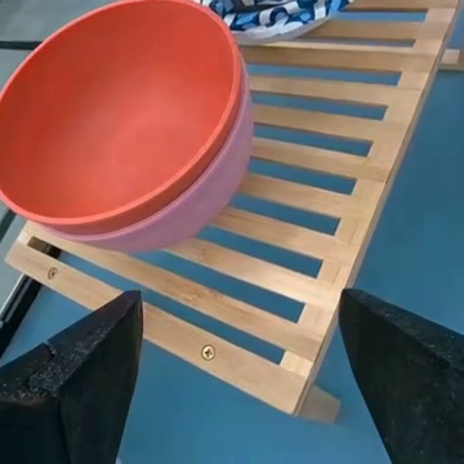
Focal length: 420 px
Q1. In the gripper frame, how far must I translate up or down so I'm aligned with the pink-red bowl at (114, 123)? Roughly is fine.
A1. Move 3 cm up.

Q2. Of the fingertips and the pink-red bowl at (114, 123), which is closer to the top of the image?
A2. The pink-red bowl at (114, 123) is closer to the top edge than the fingertips.

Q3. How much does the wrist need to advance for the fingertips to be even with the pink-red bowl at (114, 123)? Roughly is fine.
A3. The pink-red bowl at (114, 123) is 19 cm ahead.

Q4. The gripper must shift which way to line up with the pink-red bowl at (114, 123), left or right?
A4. The answer is left.

